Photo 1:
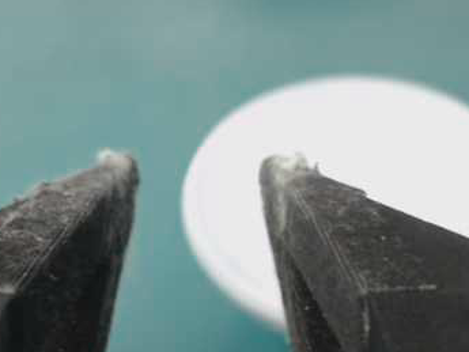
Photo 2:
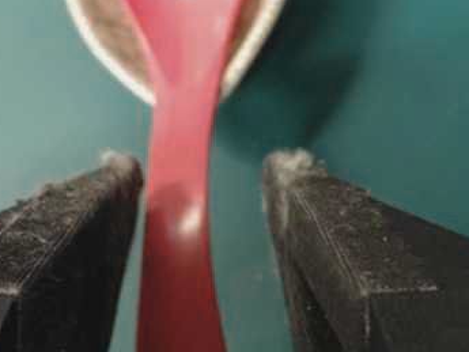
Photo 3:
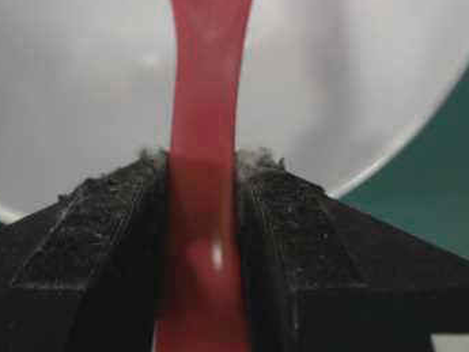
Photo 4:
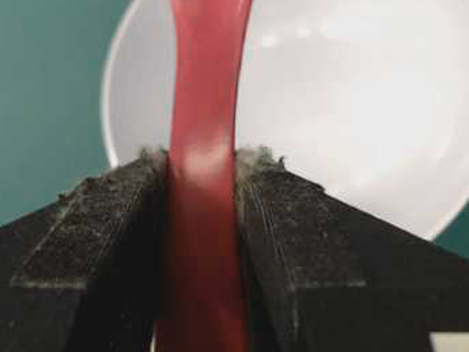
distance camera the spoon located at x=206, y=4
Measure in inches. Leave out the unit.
6.1
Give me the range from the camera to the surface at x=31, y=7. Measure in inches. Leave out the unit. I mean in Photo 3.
8.3
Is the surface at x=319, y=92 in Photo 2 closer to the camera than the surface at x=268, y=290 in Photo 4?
No.
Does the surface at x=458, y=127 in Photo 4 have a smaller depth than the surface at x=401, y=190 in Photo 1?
Yes.
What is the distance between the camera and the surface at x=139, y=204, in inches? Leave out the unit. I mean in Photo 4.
4.7
